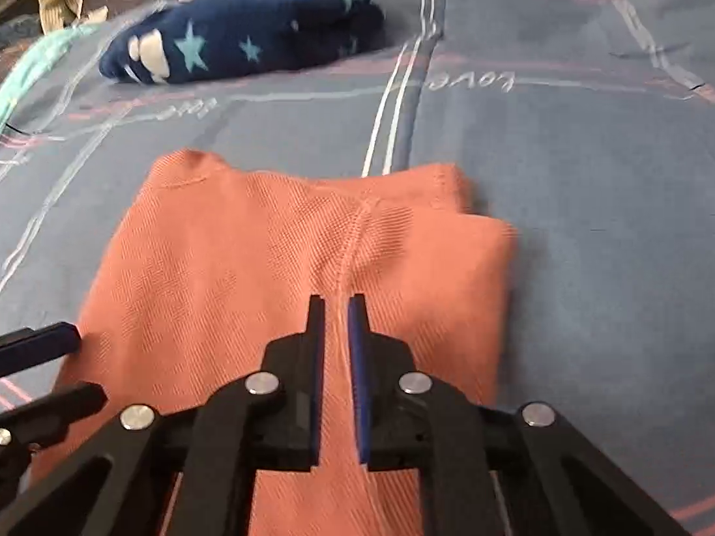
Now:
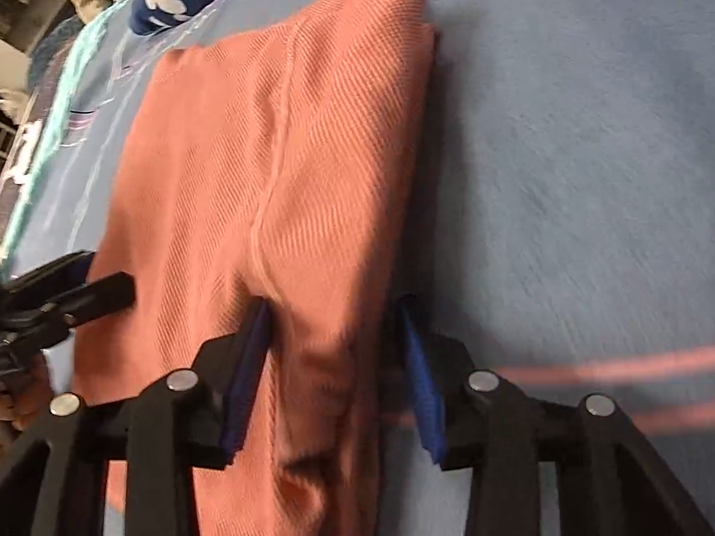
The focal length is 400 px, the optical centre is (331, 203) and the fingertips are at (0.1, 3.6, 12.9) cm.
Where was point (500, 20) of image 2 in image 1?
[554, 259]
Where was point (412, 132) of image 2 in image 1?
[497, 370]
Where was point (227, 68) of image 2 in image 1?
[267, 209]
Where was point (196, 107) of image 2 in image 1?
[222, 238]
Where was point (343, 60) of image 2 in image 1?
[427, 273]
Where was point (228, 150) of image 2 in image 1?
[267, 310]
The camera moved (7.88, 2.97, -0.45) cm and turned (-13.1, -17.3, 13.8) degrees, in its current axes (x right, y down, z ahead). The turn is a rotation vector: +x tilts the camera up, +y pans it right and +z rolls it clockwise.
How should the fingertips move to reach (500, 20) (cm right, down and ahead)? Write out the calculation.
Match in image 1: (554, 259)
Lens distortion: large, but it has little effect on this depth
Without the rotation = (554, 259) rotated by (13.1, 17.3, -13.8) degrees = (752, 82)
Parallax in x = 752 - 500 = 252 px
Pixels from centre = 752 - 331 = 421 px
Depth = (focal length · move right - pixels from centre · move ahead) / parallax = (400 · 7.88 - 421 · (-0.45)) / 252 = (3152 - (-189.45)) / 252 = 3341.45 / 252 = 13.3 cm
Right of the camera ≈ 6.5 cm
Down from the camera ≈ -7.1 cm
Offset = (right, down, depth) - fingertips = (6.5, -7.1, 13.3) - (0.1, 3.6, 12.9) = (6.4, -10.7, 0.4) cm
Between the fingers? no
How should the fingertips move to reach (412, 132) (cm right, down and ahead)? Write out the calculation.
Match in image 1: (497, 370)
Lens distortion: too large to triangulate
Depth ≈ 12.1 cm
Right of the camera = (x - centre x) · depth / focal length = (412 - 331) · 12.1 / 400 = 2.5 cm
Down from the camera = (y - centre y) · depth / focal length = (132 - 203) · 12.1 / 400 = -2.1 cm
Offset = (right, down, depth) - fingertips = (2.5, -2.1, 12.1) - (0.1, 3.6, 12.9) = (2.4, -5.7, -0.8) cm
Between the fingers? no
